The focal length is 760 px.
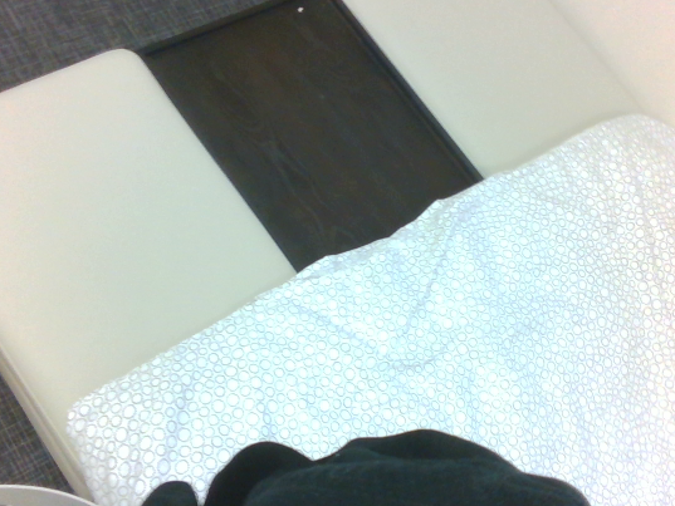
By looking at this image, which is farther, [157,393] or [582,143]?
[582,143]

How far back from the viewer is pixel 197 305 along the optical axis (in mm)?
1026

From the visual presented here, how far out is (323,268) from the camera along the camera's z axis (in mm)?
1090

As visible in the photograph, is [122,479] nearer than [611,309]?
Yes

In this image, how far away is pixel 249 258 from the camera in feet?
3.531

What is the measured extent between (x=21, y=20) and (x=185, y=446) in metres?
0.799

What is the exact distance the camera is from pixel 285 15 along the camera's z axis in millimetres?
1288

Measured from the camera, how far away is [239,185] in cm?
113.9

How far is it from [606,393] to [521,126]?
476 millimetres

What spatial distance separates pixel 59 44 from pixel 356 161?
0.537 m

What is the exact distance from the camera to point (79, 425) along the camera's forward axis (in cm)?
92.0

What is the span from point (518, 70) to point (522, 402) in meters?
0.611

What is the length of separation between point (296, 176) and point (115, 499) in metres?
0.533

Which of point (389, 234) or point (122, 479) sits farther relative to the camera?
point (389, 234)

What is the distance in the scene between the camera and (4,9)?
1279 millimetres

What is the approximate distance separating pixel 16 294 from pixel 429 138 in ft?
2.217

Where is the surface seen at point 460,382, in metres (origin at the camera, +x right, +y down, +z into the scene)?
(0.172, 0.181, 1.064)

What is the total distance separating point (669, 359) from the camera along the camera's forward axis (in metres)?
1.178

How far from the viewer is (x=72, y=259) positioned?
101.3 centimetres

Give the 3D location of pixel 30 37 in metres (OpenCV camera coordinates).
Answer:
(-0.508, -0.358, 1.273)

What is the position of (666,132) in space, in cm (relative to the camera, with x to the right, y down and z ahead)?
(58.0, -21.3, 136.0)
